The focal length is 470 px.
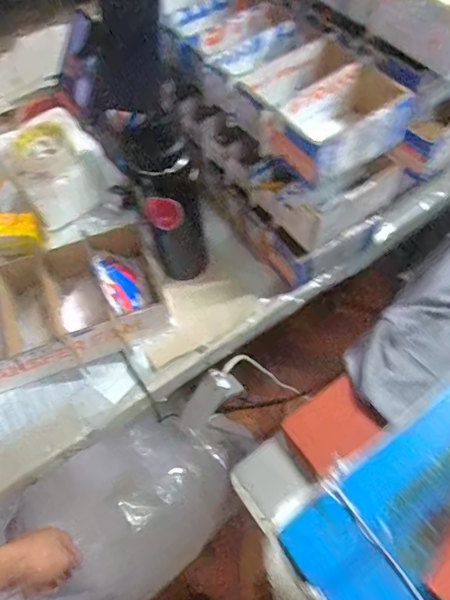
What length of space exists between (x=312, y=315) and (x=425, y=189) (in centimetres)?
38.1

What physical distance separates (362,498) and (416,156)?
20.62 inches

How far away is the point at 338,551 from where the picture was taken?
31.2cm

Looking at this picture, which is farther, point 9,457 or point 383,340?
point 9,457

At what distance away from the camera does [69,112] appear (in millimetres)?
844

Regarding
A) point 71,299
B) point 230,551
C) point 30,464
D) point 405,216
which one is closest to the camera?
point 30,464

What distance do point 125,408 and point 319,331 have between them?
55.5 centimetres

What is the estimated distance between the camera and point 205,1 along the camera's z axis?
742mm

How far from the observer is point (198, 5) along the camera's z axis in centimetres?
73.2

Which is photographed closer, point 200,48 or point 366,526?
point 366,526

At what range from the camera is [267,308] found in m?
0.712

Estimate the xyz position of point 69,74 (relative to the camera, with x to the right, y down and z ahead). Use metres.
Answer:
(-0.264, -0.384, 0.804)

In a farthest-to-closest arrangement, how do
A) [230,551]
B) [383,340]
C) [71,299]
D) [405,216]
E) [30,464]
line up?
[230,551], [405,216], [71,299], [30,464], [383,340]

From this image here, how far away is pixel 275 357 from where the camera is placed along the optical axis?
1074mm

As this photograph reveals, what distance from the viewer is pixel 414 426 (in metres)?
0.357

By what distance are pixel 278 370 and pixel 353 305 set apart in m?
0.223

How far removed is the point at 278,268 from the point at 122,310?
23.8 centimetres

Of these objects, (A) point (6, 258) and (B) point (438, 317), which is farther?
(A) point (6, 258)

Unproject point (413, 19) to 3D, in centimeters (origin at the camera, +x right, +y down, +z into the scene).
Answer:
(22.5, -33.4, 56.3)

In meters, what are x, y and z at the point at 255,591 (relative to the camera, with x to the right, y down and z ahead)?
(0.073, 0.713, 1.154)

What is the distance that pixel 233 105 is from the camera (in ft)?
2.161

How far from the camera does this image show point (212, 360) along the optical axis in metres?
0.692

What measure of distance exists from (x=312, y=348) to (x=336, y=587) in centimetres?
78.0
